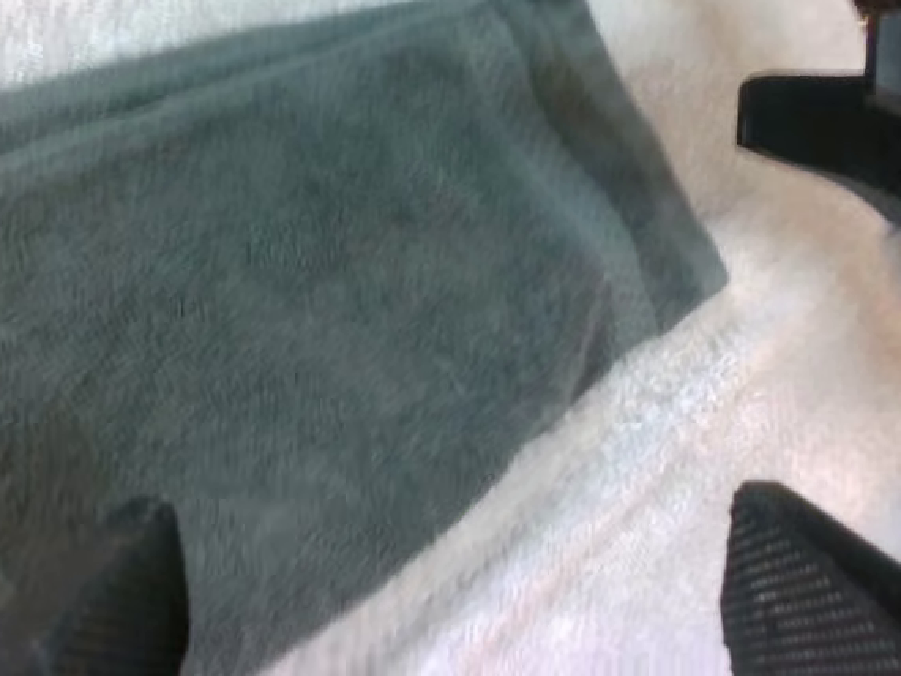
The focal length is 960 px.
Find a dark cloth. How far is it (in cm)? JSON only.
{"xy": [275, 280], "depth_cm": 26.0}
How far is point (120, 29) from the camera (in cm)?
24.5
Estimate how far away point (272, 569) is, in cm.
24.3
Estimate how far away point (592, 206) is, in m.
0.35
